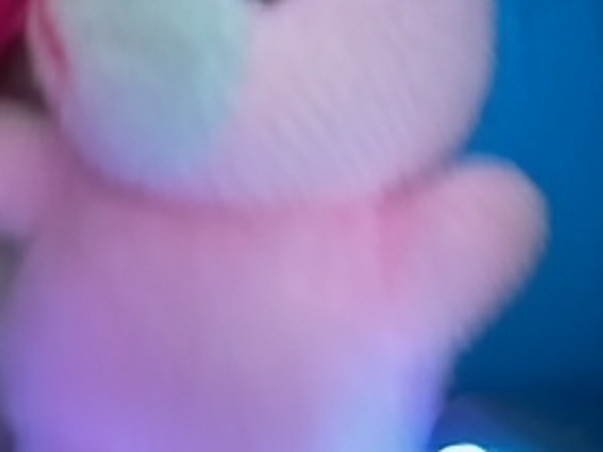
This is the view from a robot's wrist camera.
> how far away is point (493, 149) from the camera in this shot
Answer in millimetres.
Maybe 79 millimetres.
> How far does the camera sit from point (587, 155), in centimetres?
Its depth is about 8.1 centimetres.
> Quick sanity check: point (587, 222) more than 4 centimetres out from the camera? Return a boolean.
True
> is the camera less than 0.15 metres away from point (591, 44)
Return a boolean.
True
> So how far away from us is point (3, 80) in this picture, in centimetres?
It's about 7.5 centimetres away.
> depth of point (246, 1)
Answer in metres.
Roughly 0.056 metres from the viewpoint.
